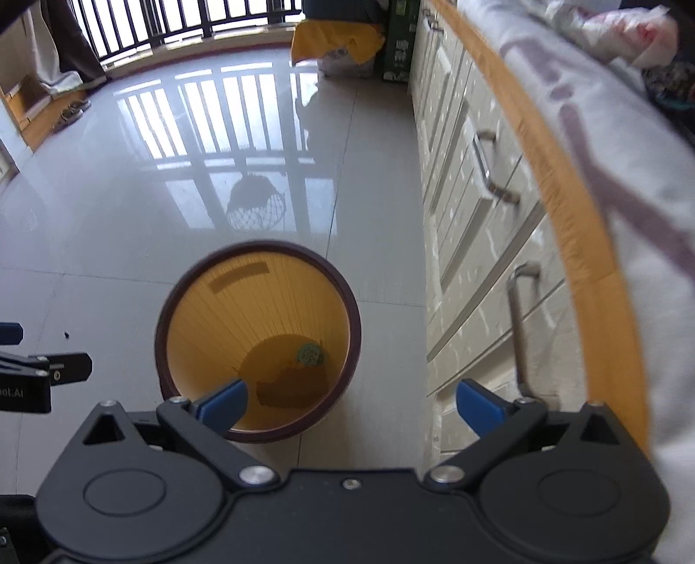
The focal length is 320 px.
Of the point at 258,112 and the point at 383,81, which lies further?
the point at 383,81

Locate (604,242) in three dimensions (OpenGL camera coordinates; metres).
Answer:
(0.092, 0.016, -0.090)

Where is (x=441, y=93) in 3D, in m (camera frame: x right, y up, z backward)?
(0.179, 0.370, -0.539)

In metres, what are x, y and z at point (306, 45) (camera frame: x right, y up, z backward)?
(-0.159, 0.903, -0.992)

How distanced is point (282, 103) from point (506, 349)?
115.7cm

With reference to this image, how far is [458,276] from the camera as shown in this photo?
39.3 centimetres

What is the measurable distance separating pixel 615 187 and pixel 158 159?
3.878ft

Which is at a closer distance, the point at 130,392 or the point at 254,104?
the point at 130,392

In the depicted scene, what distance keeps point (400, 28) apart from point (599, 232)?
4.158 feet

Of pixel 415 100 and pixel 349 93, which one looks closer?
pixel 415 100

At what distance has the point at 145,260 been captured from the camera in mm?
705

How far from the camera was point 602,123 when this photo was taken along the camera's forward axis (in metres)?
0.09

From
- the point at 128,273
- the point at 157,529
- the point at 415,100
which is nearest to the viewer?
the point at 157,529

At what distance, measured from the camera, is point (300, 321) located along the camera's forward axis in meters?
0.56

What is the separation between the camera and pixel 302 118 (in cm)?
100.5

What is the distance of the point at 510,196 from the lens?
0.23 m

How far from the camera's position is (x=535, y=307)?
0.641 feet

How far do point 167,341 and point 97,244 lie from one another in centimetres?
66.9

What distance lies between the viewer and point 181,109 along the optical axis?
3.602 ft

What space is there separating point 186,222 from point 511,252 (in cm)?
77.3

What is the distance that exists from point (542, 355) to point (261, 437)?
263 millimetres

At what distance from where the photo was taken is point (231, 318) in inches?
19.00

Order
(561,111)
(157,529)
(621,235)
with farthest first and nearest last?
(561,111) > (621,235) > (157,529)
